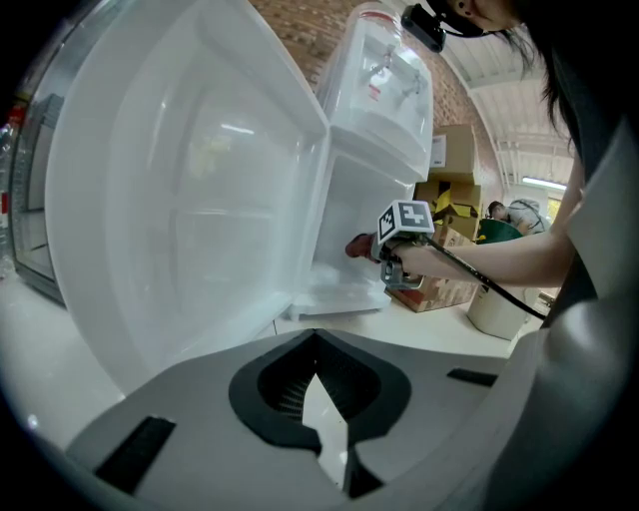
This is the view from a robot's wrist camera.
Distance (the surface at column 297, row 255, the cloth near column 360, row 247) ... 8.7 inches.
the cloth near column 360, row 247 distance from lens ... 16.6 inches.
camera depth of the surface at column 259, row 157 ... 6.4 inches.
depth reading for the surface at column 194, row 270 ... 4.9 inches.
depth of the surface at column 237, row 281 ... 7.3 inches.
